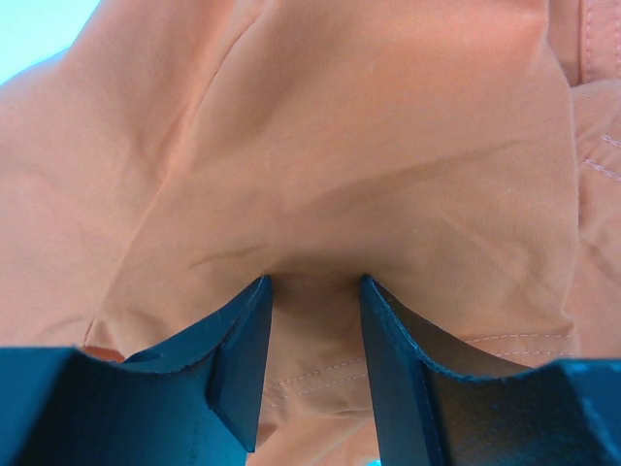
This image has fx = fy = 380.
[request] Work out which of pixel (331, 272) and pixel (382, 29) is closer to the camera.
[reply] Pixel (382, 29) is nearer the lens.
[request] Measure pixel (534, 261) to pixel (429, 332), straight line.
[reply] ~2.8 inches
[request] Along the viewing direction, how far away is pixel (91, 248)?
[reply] Depth: 6.3 inches.
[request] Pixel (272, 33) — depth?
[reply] About 4.7 inches from the camera.
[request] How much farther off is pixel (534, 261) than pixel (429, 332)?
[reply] Something like 1.9 inches.
